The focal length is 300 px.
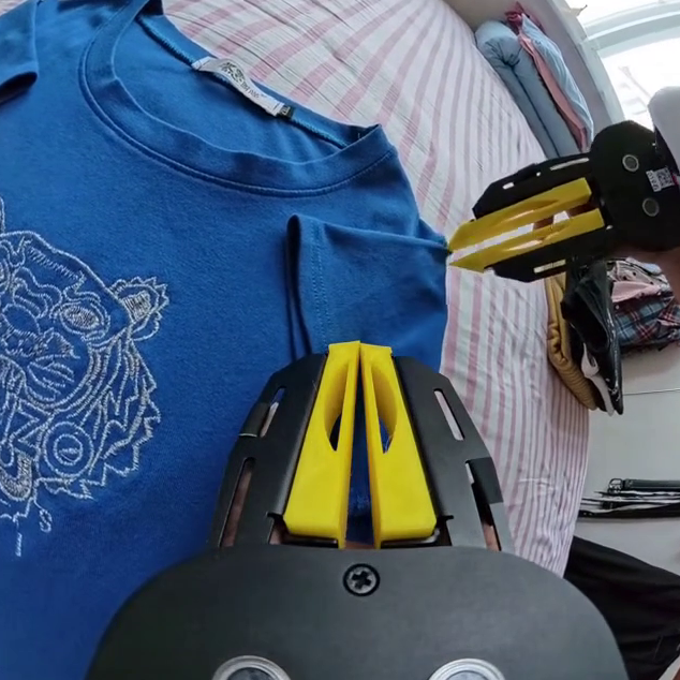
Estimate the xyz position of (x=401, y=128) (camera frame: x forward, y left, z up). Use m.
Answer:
(0.300, -0.071, 0.249)

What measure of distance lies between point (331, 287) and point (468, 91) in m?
0.643

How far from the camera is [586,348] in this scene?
16.23 inches

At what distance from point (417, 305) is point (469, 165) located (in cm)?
32.1

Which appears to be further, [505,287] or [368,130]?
[505,287]

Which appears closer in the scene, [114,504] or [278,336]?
[114,504]

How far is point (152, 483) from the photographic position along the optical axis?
12.2 cm

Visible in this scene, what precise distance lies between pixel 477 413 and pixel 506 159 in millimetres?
576

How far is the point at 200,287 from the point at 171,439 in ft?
0.266

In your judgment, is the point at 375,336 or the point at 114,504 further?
the point at 375,336

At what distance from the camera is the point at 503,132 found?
564 millimetres

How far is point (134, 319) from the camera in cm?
13.2

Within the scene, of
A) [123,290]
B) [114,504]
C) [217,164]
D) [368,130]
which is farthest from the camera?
[368,130]

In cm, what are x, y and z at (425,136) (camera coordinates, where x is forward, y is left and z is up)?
(32.9, -10.8, 26.2)

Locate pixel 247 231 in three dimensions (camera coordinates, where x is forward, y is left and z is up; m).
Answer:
(0.174, 0.057, 0.067)

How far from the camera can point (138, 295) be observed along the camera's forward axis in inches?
5.29

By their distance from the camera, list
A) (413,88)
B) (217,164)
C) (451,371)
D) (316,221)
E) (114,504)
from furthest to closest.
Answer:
1. (413,88)
2. (451,371)
3. (316,221)
4. (217,164)
5. (114,504)

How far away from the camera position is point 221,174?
161 millimetres

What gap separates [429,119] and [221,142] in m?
0.327

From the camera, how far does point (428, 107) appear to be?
0.354 meters

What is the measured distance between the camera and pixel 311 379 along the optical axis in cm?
10.2

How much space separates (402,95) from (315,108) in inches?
7.17

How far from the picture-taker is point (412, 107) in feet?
1.068
